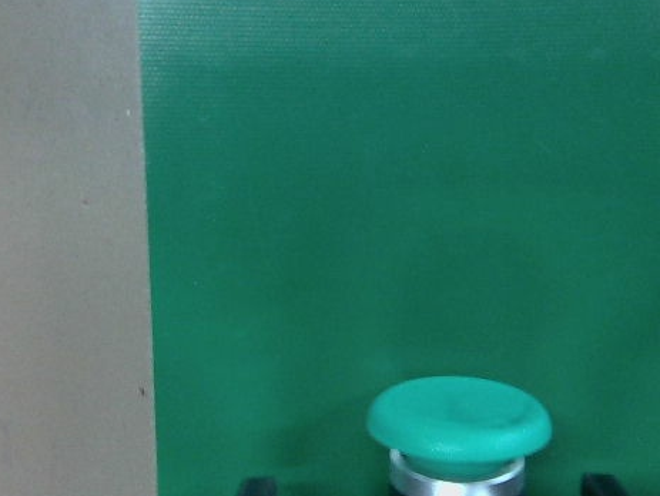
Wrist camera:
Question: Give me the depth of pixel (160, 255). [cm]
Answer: about 15.5 cm

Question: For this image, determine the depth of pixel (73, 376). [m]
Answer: about 0.235 m

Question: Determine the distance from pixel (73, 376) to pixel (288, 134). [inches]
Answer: about 5.3 in

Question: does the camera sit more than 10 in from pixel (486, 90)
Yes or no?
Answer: no

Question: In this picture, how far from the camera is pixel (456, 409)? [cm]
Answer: about 14.4 cm

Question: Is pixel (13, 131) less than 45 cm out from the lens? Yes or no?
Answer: yes

